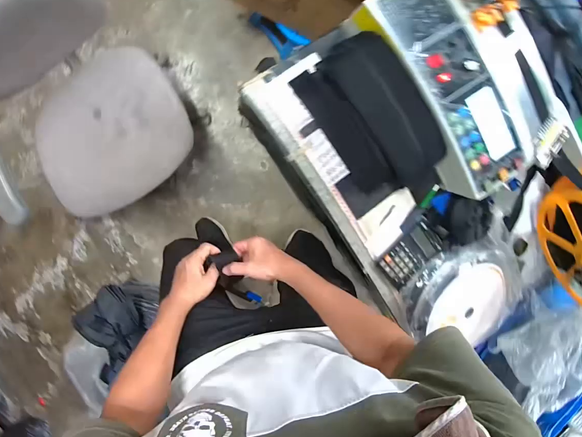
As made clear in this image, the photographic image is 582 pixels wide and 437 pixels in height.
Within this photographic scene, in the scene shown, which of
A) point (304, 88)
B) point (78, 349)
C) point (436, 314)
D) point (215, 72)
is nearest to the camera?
point (304, 88)

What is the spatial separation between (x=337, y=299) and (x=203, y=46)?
3.588 feet

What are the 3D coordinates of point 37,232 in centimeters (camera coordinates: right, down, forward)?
(-116.7, 8.3, 112.1)

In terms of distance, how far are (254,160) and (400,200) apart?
0.748m

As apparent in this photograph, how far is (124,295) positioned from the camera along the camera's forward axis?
0.945 metres

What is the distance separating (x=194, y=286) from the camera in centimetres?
57.9

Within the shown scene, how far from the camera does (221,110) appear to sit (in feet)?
3.882

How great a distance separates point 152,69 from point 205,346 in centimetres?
68.2

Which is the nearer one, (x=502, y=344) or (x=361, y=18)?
(x=361, y=18)

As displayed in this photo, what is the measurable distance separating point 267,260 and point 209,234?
28.40 inches

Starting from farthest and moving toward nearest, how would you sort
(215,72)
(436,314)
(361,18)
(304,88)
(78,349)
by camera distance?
(215,72) > (78,349) > (436,314) > (304,88) > (361,18)

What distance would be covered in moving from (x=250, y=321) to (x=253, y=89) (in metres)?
0.456

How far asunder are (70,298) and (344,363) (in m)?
1.466

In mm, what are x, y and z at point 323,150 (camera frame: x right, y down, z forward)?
(61, -125, 576)

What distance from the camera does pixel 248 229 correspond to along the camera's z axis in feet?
4.325

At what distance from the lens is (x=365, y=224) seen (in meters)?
0.623

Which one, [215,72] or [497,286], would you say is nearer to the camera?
[497,286]

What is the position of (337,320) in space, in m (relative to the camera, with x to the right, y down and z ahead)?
(0.082, 0.176, 0.525)

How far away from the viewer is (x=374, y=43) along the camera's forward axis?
453 millimetres

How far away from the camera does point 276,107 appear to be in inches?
21.15

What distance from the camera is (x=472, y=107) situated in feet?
3.846

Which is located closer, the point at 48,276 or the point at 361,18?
the point at 361,18

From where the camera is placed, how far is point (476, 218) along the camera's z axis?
59.9 cm
